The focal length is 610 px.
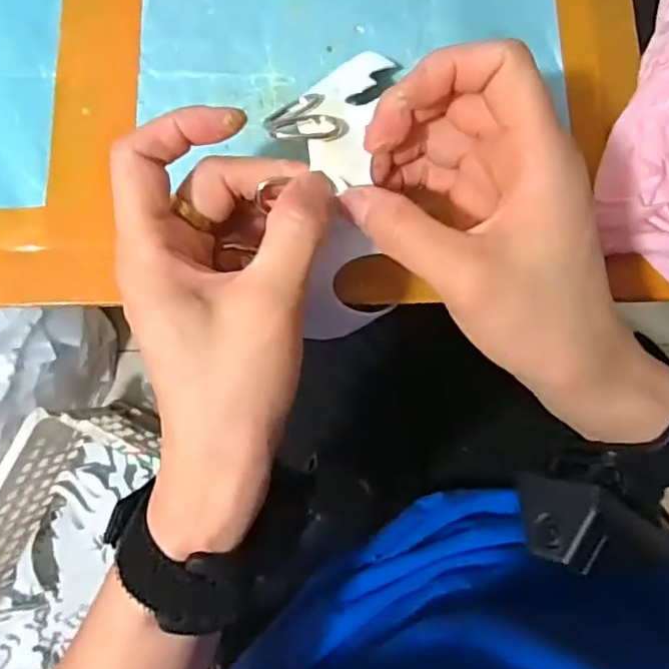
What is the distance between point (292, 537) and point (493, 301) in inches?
11.19

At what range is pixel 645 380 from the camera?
225 mm

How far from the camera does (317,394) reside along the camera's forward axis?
0.450 meters

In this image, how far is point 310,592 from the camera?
42.6 cm

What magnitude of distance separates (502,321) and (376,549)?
0.267 metres

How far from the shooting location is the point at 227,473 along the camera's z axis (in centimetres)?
21.8

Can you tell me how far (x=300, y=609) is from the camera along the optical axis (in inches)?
16.47

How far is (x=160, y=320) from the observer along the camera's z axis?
0.693 feet

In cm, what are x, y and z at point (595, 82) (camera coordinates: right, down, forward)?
(13.6, -13.3, 29.7)

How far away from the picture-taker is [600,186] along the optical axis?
11.25 inches

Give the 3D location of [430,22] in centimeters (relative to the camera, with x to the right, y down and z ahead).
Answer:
(5.1, -16.6, 29.5)

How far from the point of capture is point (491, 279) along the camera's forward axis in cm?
20.4

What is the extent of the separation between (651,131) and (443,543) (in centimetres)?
27.9

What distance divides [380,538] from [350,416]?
8.0 centimetres

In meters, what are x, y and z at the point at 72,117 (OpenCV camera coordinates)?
(-0.133, -0.113, 0.300)

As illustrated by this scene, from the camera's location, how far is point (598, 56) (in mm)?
297
